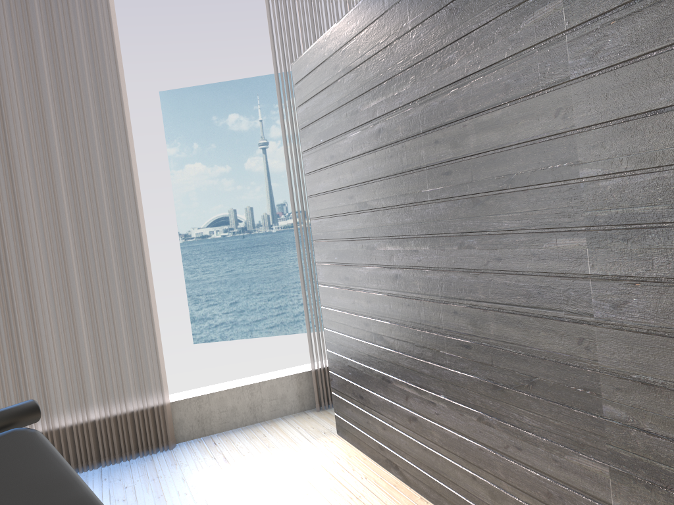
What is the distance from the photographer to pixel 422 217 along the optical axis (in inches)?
88.0

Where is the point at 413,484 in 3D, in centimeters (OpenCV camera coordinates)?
(34, 104, 260)

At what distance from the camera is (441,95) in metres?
2.02

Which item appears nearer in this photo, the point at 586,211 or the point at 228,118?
the point at 586,211

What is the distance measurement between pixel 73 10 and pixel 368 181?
2.04 meters

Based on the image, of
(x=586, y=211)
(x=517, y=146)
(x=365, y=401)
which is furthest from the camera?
(x=365, y=401)

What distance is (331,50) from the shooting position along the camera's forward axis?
9.12 feet

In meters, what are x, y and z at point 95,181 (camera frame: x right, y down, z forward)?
(-1.37, -0.40, 3.31)

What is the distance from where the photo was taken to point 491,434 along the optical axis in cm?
201

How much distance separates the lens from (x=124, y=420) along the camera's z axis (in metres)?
3.38

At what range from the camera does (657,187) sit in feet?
4.30

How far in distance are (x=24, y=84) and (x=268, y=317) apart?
30.8 metres

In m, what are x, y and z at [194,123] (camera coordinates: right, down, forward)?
(-8.12, -7.33, 33.25)

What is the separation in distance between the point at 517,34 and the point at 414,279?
3.37 feet

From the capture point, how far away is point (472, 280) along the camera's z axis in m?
1.99

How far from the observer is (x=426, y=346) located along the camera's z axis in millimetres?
2334

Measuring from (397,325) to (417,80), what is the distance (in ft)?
3.37

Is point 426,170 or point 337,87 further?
point 337,87

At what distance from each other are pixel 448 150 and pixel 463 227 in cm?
27

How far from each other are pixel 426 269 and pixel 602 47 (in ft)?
3.52

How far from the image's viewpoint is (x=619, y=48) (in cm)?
135

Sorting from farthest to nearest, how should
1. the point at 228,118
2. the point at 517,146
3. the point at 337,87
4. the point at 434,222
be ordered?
the point at 228,118 → the point at 337,87 → the point at 434,222 → the point at 517,146

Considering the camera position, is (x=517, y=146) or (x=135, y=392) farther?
(x=135, y=392)
